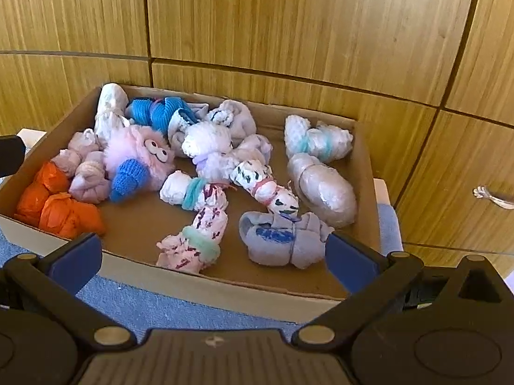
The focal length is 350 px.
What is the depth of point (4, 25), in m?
0.348
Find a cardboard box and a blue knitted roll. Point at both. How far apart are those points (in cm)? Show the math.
Cardboard box: pixel (292, 294), depth: about 18.3 cm
Blue knitted roll: pixel (131, 176), depth: about 27.2 cm
Offset across the image: about 12.8 cm
Depth offset = 27.2 - 18.3 = 8.9 cm
Distance = sqrt(offset across the image^2 + depth offset^2) = sqrt(12.8^2 + 8.9^2) = 15.6 cm
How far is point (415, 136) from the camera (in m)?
0.329
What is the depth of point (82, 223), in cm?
23.6
